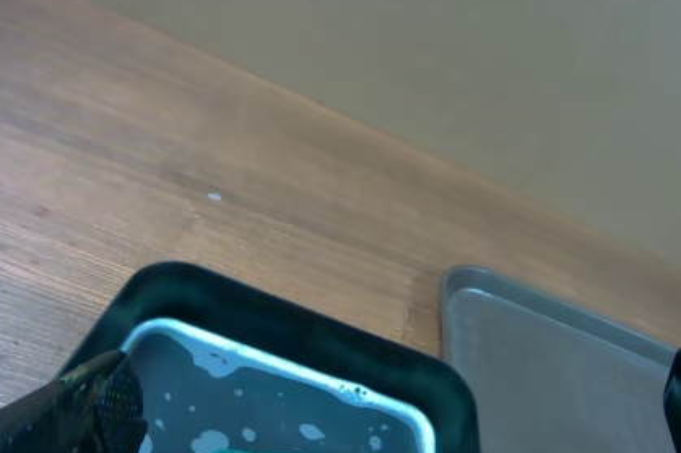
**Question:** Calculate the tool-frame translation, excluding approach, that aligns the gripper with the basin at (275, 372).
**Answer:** Left by 7 cm and down by 14 cm

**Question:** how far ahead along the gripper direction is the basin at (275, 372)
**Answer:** About 14 cm

